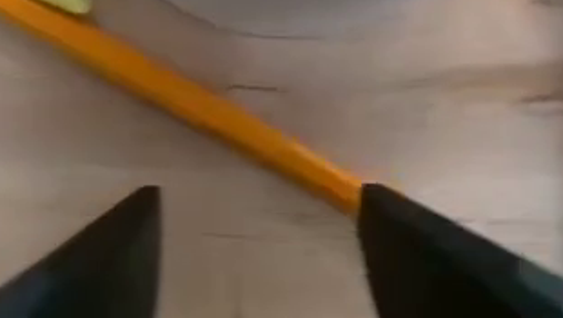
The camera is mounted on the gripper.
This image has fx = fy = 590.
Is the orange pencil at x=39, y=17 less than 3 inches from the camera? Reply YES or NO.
NO.
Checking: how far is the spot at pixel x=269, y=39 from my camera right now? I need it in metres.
Approximately 0.128 metres.
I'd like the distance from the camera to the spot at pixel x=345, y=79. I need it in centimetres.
Approximately 13.1 centimetres.
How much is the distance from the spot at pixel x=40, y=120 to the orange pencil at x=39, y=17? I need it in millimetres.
Approximately 22 millimetres.
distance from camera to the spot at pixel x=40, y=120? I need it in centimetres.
Approximately 12.1 centimetres.
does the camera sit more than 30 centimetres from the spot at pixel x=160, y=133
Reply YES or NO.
NO.
